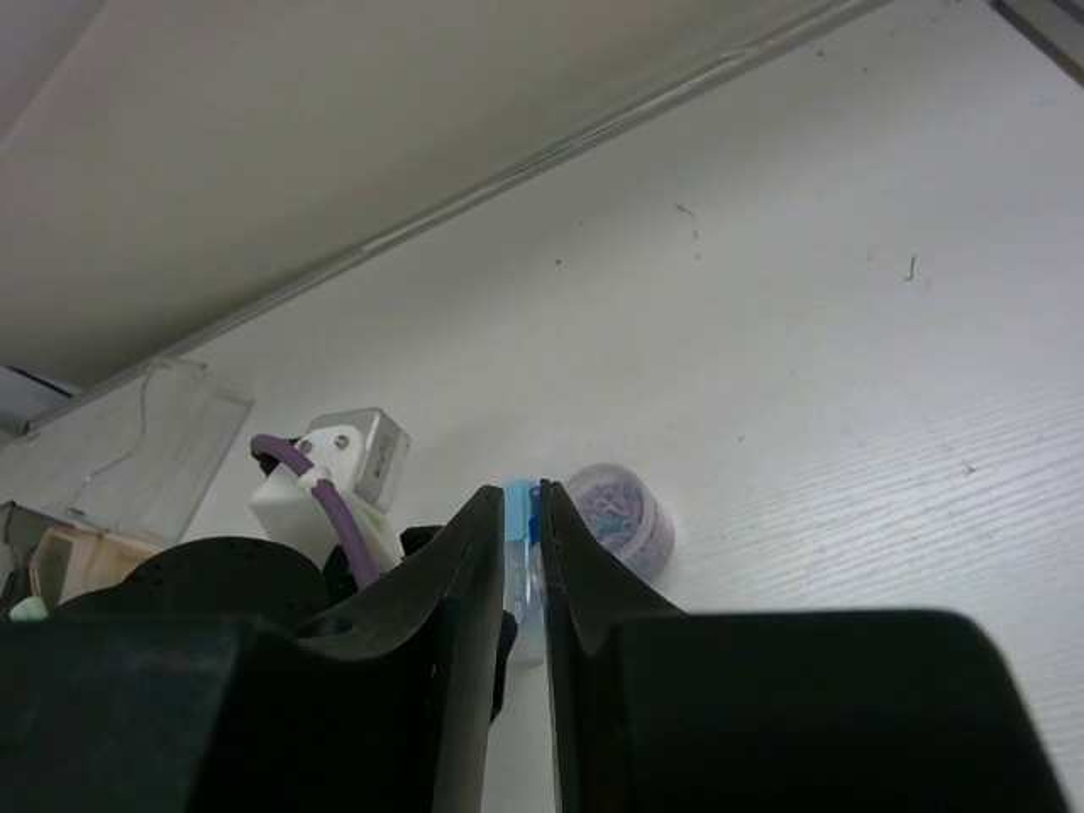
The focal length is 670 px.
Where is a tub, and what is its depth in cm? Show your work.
Location: (620, 512)
Endpoints: (580, 471), (669, 559)
Span in the image = √((669 − 580)² + (559 − 471)²) = 125 px
Physical span ≈ 7.3 cm
Depth = focal length × physical span ÷ span in the image = 670 × 7.3 ÷ 125 = 39.1 cm
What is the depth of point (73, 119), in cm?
53.7
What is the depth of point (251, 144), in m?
0.59
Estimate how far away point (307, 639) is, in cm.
6.9
